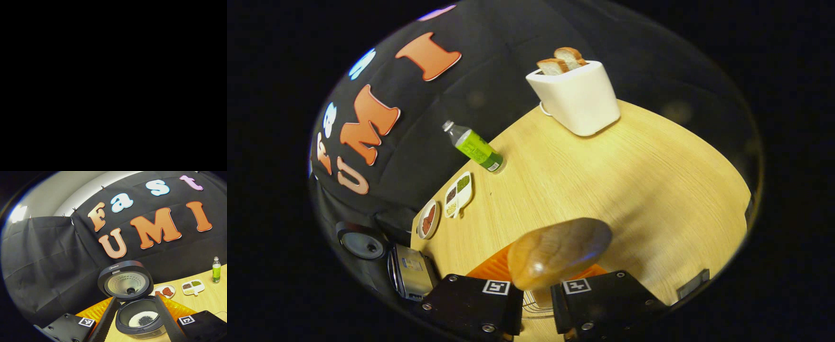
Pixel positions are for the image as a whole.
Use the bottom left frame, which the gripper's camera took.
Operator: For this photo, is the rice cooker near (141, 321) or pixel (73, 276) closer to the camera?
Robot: the rice cooker near (141, 321)
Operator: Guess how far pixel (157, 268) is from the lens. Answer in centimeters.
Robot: 70 cm
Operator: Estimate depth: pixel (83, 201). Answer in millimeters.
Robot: 1031 mm
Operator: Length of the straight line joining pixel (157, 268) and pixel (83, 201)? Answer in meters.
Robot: 1.38 m
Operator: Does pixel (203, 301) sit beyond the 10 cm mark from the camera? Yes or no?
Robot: yes
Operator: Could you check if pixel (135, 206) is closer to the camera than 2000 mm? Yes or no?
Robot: yes
